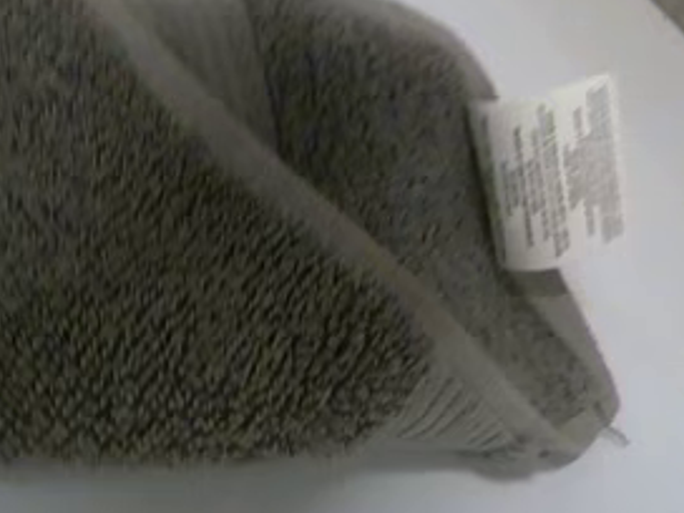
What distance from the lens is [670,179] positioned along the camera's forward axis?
1.494ft

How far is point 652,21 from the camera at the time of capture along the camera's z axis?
578 mm

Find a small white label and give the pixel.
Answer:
(557, 172)

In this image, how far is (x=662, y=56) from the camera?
0.548 m

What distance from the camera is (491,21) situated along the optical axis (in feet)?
1.548

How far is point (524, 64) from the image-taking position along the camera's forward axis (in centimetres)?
45.8

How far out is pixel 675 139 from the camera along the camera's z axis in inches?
19.01
